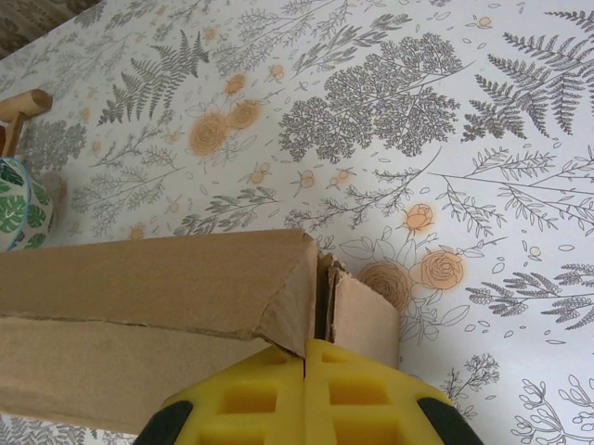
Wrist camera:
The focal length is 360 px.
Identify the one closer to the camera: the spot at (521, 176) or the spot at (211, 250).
spot at (211, 250)
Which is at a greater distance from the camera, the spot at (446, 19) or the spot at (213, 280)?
spot at (446, 19)
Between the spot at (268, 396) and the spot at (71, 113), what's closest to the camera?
spot at (268, 396)
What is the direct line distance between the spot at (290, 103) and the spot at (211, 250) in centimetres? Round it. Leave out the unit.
24
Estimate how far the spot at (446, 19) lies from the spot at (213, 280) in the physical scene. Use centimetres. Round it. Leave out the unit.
30
